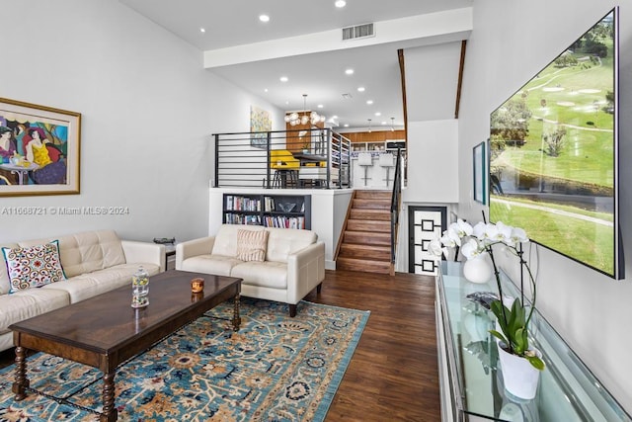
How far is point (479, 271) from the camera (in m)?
2.064
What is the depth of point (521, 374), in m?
1.105
